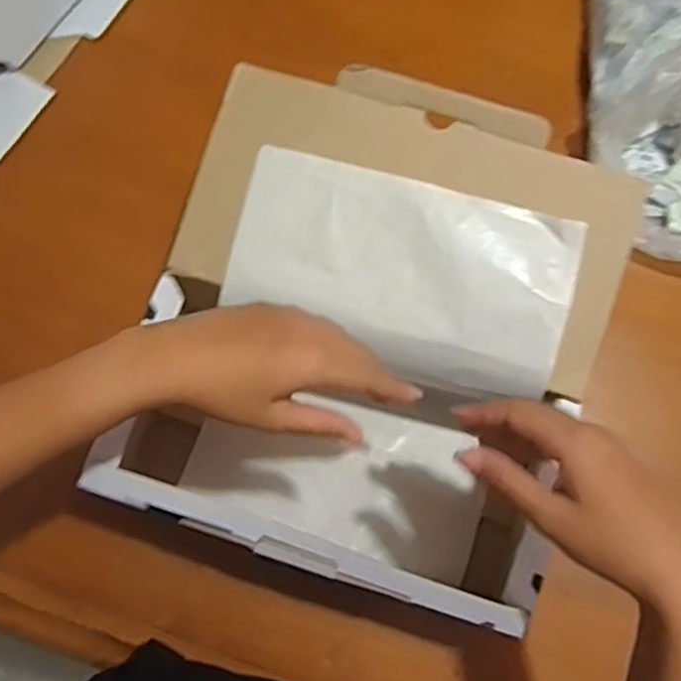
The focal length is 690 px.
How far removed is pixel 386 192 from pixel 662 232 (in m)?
0.251

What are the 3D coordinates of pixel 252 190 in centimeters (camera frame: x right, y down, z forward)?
(-5.6, -9.6, 44.2)

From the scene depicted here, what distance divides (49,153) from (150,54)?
0.408 ft

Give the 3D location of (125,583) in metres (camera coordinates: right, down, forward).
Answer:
(-0.155, 0.175, 0.498)

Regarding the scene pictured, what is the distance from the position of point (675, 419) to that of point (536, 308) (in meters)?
0.190

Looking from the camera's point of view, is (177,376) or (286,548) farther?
(286,548)

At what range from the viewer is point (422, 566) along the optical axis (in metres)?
0.484

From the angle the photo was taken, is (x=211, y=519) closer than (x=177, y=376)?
No

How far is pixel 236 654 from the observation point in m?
0.471

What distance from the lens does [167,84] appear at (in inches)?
23.66

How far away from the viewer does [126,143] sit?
0.588m

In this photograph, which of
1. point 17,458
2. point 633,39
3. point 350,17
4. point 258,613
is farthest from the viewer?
point 350,17

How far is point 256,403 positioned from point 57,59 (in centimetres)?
42.4

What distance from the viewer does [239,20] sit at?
2.033ft

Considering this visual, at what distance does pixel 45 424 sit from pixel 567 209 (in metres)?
0.325

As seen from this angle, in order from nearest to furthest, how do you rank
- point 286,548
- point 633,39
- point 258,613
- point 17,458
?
point 17,458
point 286,548
point 258,613
point 633,39

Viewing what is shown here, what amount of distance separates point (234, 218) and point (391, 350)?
0.133m

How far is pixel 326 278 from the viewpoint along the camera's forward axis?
43.8 centimetres

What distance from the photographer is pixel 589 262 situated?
1.407 feet

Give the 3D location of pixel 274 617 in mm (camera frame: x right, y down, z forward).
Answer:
(-45, 190, 474)

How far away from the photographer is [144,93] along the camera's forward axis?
597mm

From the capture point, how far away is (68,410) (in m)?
0.330
